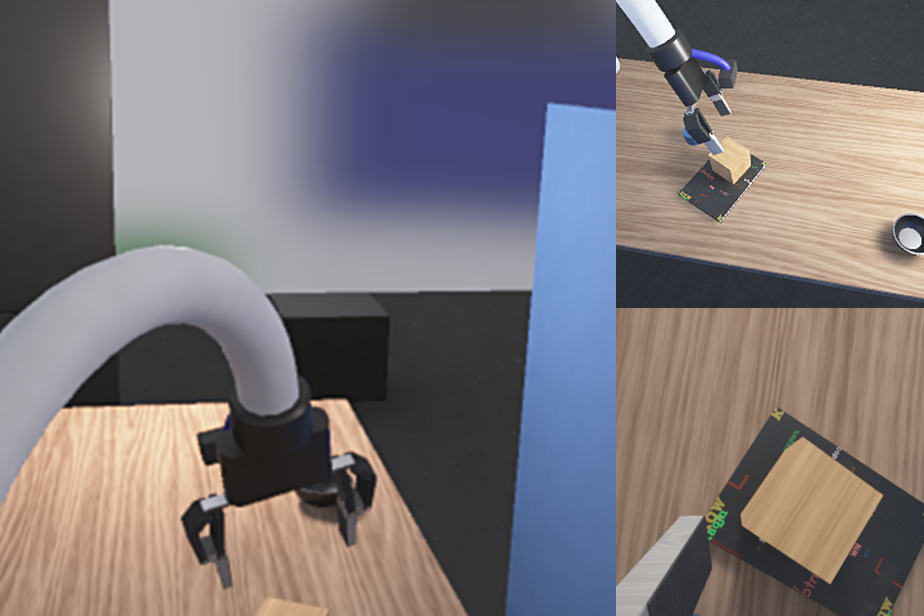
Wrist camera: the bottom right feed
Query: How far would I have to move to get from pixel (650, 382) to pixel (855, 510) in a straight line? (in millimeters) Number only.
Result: 184
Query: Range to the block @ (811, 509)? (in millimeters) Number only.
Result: 164
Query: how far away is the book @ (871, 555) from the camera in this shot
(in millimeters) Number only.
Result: 229
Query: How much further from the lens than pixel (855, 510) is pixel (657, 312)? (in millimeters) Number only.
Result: 68
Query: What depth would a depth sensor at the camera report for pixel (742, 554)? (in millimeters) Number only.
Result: 218
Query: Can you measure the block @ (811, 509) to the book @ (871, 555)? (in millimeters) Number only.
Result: 102
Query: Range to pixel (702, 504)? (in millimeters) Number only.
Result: 227
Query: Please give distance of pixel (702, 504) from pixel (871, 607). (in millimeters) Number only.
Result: 162
